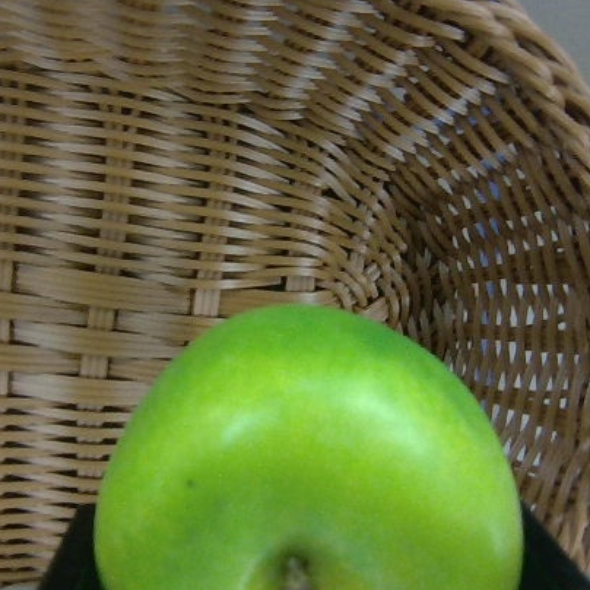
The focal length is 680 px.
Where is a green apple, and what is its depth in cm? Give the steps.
Location: (308, 475)
Endpoints: (108, 466), (508, 466)
Apparent span = 508 - 108 = 400 px
True span: about 7.8 cm
Depth = focal length * true span / apparent span = 680 * 7.8 / 400 = 13.3 cm
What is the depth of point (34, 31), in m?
0.199
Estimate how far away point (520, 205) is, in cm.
21.0
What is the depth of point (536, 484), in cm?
20.8
